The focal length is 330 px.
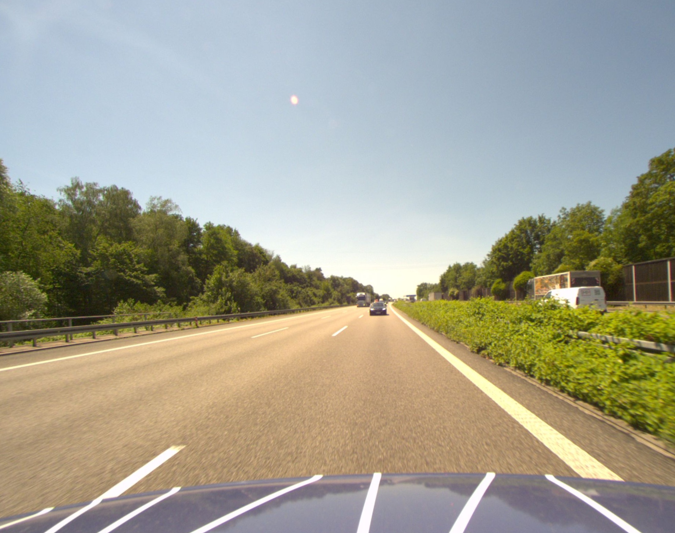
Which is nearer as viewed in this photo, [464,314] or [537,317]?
[537,317]

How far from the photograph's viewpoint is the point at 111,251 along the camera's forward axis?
48970 millimetres

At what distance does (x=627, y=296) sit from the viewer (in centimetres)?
1539

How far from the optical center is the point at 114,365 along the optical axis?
10.1 metres

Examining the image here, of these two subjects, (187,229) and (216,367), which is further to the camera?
(187,229)

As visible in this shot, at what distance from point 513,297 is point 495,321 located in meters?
56.1

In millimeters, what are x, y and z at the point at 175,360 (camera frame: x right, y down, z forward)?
(-4868, 2934, 10632)

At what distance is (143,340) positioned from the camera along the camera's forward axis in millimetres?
16837

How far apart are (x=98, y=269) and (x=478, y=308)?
49.2 metres

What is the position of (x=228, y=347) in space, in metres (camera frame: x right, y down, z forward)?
(-4.03, 3.16, 13.00)

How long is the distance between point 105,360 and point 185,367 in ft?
12.7

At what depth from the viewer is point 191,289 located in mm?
59892

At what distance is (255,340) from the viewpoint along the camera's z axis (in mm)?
15159

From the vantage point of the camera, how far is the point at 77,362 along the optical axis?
11.1 m

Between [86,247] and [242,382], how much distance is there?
52.4 meters

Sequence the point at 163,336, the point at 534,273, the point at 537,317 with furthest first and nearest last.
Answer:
the point at 534,273, the point at 163,336, the point at 537,317

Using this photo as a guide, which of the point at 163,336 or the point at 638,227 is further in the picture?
the point at 638,227

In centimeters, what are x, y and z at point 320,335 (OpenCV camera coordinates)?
(-73, 346, 1642)

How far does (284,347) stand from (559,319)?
8.99 m

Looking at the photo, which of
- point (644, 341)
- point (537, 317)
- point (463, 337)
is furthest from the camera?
point (463, 337)

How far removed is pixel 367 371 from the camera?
765cm

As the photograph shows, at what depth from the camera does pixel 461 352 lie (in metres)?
9.56

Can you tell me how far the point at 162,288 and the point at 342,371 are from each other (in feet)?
156
